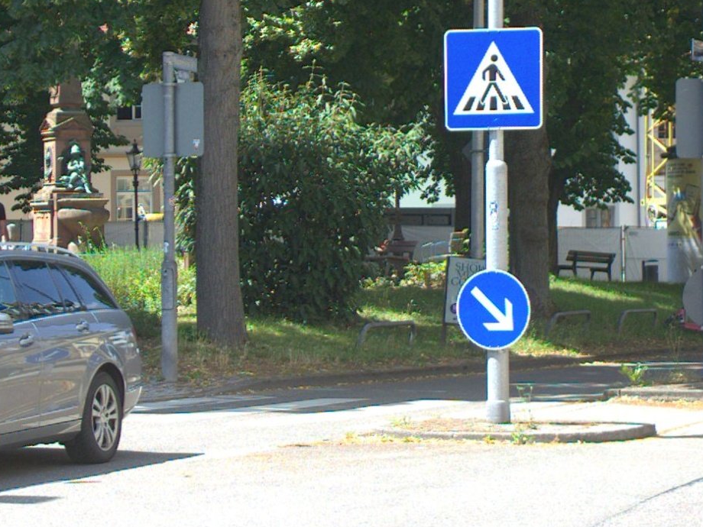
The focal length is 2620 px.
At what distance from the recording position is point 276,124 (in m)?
35.1

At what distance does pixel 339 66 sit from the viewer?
3934cm

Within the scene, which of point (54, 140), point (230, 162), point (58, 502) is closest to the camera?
point (58, 502)

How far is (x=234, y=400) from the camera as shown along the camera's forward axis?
80.1ft

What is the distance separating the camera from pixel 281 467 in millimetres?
16434

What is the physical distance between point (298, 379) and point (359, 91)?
12361 mm

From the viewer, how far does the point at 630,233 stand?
74.8 metres

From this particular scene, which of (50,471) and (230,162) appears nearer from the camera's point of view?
(50,471)

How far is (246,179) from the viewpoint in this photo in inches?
1141

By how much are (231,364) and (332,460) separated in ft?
34.1

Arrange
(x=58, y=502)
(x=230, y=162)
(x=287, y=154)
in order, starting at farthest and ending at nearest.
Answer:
(x=287, y=154) → (x=230, y=162) → (x=58, y=502)

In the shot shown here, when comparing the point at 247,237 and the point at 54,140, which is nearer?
the point at 247,237

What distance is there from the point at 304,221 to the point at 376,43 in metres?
5.43

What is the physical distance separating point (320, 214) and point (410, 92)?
6346 mm

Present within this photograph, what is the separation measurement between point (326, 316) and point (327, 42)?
13.8ft

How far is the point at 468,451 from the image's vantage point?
17.7 meters

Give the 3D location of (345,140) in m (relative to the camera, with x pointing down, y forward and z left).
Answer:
(-1.60, 34.39, 0.08)

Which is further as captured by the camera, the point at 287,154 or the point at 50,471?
the point at 287,154

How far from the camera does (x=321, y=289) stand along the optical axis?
3511 centimetres

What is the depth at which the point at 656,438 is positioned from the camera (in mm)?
19555

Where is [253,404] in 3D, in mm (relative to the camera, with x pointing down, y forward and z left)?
(1259, 23583, 888)

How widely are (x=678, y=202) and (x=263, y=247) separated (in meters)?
52.1

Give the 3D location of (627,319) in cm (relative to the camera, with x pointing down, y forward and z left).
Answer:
(87, 4083, -427)
